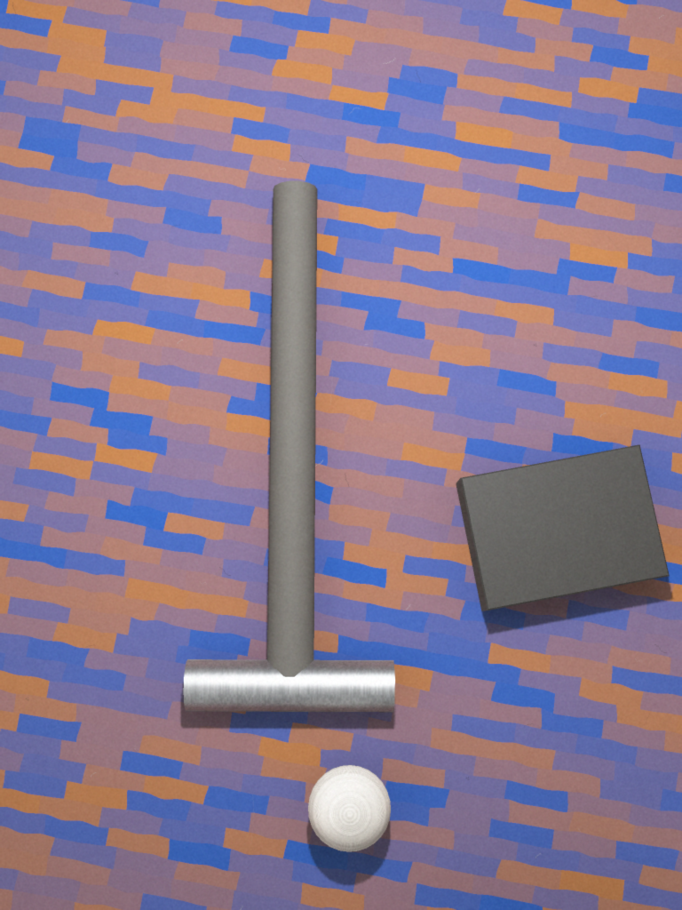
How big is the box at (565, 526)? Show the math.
Actual size ~ 10.0 cm
Edge pixels: (468, 545), (654, 510)
Apparent size = sqrt((654 - 468)**2 + (545 - 510)**2) = 189 px
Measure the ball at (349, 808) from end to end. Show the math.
Actual size ~ 4.2 cm
Edge pixels: (349, 765), (349, 850)
Apparent size = 850 - 765 = 85 px
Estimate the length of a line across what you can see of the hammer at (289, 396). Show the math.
Actual size ~ 28.8 cm
Edge pixels: (289, 181), (289, 711)
Apparent size = 711 - 181 = 530 px
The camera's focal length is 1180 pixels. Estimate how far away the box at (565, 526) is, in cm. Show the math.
Depth = focal length * actual size / apparent size = 1180 * 10.0 / 189 = 62.4 cm
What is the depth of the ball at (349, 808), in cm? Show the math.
Depth = focal length * actual size / apparent size = 1180 * 4.2 / 85 = 58.3 cm
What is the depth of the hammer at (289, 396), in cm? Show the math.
Depth = focal length * actual size / apparent size = 1180 * 28.8 / 530 = 64.1 cm
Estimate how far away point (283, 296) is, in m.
0.645
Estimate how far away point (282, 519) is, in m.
0.627
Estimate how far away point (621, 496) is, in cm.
62.7
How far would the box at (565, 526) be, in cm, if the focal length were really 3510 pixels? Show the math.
Depth = focal length * actual size / apparent size = 3510 * 10.0 / 189 = 185.7 cm
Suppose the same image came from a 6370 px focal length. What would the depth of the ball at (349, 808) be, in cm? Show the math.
Depth = focal length * actual size / apparent size = 6370 * 4.2 / 85 = 314.8 cm
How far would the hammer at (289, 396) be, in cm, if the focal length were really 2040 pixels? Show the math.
Depth = focal length * actual size / apparent size = 2040 * 28.8 / 530 = 110.9 cm
